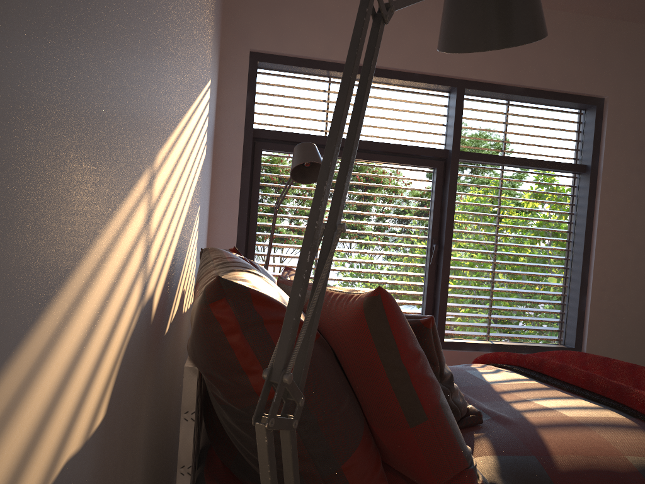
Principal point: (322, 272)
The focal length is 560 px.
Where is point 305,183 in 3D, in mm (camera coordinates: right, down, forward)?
(-92, -474, 2973)

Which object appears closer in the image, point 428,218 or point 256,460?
point 256,460

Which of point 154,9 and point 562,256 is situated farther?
point 562,256

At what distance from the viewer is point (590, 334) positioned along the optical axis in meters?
4.18

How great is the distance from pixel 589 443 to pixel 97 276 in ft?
4.96

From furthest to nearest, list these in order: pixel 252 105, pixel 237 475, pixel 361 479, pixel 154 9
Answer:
pixel 252 105
pixel 237 475
pixel 361 479
pixel 154 9

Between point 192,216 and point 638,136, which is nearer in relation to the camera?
point 192,216

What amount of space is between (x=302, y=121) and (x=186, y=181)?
2.26 m

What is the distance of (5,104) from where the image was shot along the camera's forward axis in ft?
1.27

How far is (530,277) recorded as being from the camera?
4.27m

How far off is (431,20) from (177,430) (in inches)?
125

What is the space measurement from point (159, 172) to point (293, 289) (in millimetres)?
829

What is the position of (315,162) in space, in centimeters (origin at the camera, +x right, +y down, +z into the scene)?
(-4, -59, 299)

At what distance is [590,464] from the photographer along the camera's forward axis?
1.54m

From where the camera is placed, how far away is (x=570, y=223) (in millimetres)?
4302

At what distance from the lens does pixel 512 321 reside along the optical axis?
4.26 m

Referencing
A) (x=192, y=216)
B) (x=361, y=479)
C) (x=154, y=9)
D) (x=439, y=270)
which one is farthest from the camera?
(x=439, y=270)

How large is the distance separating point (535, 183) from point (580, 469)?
10.2 ft

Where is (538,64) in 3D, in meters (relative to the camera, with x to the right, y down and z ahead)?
(1.56, -1.50, 4.01)

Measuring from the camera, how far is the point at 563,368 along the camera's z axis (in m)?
2.37

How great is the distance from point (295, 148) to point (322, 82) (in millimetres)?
1252

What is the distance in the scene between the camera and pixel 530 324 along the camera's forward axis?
429 centimetres

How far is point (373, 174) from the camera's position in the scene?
13.2 ft
